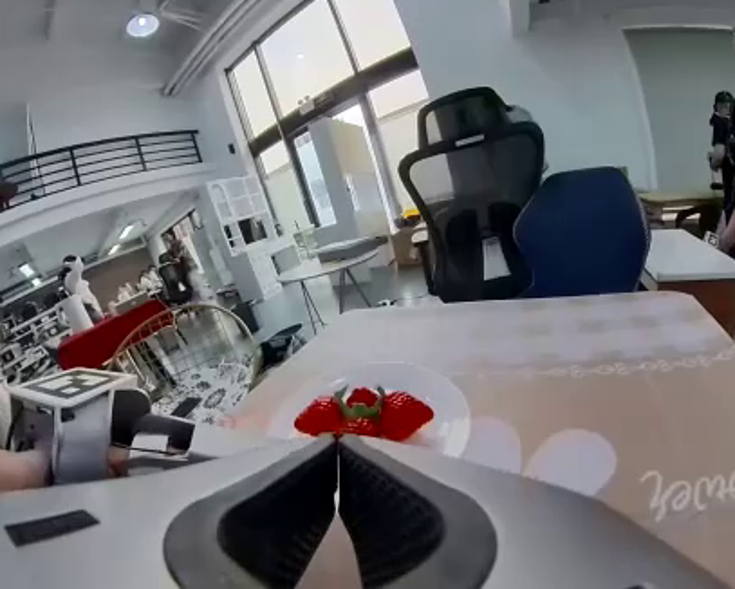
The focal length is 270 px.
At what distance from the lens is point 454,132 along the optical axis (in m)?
0.833

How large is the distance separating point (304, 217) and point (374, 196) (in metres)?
1.910

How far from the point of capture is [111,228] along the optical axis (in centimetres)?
414.0

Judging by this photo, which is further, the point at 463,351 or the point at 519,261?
the point at 519,261

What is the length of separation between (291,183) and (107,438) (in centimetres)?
514.3

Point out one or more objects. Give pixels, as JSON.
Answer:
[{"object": "plate", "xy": [450, 407]}]

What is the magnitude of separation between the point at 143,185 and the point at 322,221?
11.056 feet

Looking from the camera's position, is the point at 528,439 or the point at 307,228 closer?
the point at 528,439

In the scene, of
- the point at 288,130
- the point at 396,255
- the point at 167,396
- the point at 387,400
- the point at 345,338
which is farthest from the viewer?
the point at 288,130

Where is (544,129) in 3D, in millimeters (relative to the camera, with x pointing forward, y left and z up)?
(2491, -1958, 1787)

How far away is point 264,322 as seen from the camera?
288.7 centimetres

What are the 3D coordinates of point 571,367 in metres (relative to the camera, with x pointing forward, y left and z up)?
(0.256, -0.221, -0.076)

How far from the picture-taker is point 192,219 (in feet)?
16.988

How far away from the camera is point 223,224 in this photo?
3563 millimetres

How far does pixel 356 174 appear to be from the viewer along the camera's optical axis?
3033 millimetres

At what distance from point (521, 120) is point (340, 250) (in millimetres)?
892

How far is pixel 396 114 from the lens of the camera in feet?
11.325

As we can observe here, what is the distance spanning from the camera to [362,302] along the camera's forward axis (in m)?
2.698
